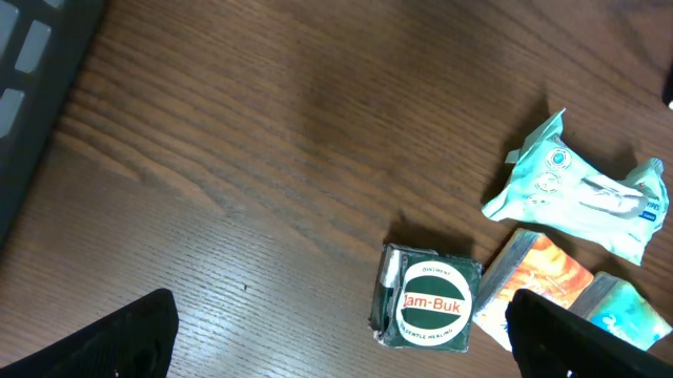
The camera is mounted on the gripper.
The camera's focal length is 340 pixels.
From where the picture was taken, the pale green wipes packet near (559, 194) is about 21.2 cm away.
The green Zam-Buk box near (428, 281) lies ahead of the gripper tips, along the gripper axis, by 9.8 cm.
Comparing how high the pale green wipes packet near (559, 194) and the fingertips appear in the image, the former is higher.
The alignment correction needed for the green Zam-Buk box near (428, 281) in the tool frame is 5.8 cm to the right and 7.6 cm down.
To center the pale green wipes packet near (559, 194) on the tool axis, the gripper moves 13.9 cm to the right and 2.4 cm down.
